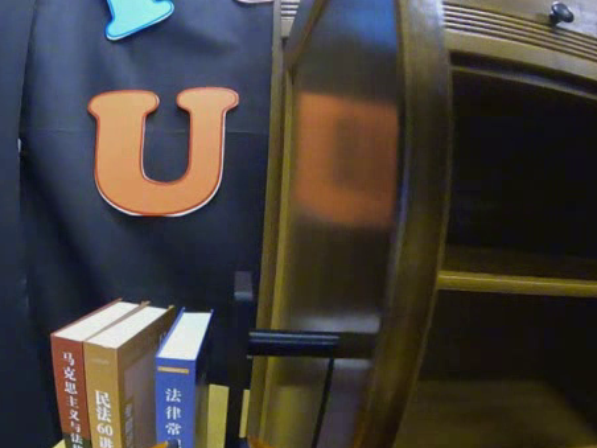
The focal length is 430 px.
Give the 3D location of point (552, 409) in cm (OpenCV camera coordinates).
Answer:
(44.8, 32.9, 55.4)

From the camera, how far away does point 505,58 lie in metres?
0.322

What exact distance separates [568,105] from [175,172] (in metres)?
0.690

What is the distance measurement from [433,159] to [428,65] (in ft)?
0.124

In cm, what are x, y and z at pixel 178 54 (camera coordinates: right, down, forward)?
(-23.3, -40.8, 79.6)

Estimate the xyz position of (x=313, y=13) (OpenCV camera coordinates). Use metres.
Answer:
(0.016, -0.159, 0.251)

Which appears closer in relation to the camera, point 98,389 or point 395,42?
point 395,42

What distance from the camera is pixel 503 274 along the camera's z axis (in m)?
0.368

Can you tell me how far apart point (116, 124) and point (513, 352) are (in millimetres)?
914

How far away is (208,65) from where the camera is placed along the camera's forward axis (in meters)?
0.801

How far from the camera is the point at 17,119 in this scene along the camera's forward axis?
660 millimetres

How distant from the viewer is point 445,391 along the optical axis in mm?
622

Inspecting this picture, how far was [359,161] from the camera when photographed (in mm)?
179

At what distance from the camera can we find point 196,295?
2.695 feet

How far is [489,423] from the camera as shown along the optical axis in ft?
1.690

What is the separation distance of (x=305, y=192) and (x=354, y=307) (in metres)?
0.135

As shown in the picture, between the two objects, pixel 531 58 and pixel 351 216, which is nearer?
pixel 351 216

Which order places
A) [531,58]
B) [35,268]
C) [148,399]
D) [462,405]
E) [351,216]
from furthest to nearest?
[35,268], [462,405], [148,399], [531,58], [351,216]

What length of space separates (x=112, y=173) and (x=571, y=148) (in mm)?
863

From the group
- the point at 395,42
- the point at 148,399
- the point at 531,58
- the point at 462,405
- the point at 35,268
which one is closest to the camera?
the point at 395,42

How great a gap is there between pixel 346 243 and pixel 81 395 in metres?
0.354

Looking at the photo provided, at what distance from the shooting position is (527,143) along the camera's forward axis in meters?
0.626
